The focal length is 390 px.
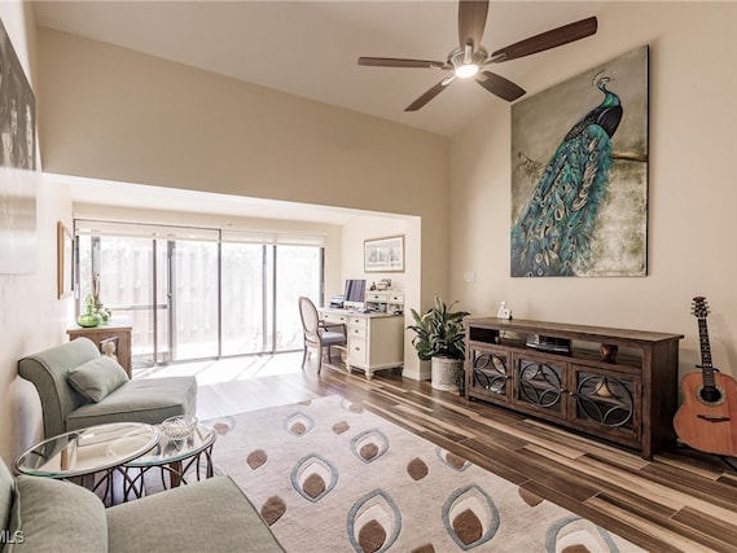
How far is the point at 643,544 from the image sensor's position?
1.82 metres

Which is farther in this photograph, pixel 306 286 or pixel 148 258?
pixel 306 286

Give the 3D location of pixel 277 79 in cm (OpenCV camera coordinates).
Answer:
(-82, -177, 345)

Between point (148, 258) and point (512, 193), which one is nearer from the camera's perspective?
point (512, 193)

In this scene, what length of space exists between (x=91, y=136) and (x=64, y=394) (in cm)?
181

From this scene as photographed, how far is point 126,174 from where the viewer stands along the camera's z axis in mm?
2809

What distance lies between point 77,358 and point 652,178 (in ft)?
14.1

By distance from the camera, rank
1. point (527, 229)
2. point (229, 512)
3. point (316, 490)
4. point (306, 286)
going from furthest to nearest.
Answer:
point (306, 286) → point (527, 229) → point (316, 490) → point (229, 512)

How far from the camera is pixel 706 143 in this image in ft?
9.30

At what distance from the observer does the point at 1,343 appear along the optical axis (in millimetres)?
1680

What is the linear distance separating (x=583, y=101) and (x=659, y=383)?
94.7 inches

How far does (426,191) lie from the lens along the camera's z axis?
4.65m

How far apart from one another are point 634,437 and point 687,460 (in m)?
0.32

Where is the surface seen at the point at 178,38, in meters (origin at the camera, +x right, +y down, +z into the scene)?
(-1.44, -1.80, 2.86)

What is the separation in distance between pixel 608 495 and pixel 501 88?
2.60 meters

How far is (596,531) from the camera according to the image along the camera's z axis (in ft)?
6.20

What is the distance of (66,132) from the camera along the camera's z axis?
260 centimetres

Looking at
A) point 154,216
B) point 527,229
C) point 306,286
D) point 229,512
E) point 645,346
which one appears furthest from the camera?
point 306,286

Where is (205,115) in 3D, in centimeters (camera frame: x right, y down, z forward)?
(-137, -135, 318)

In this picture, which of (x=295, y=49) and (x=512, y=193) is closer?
(x=295, y=49)

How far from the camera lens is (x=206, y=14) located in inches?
108

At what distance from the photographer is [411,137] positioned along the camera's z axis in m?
4.52

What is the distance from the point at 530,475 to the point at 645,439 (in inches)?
35.3
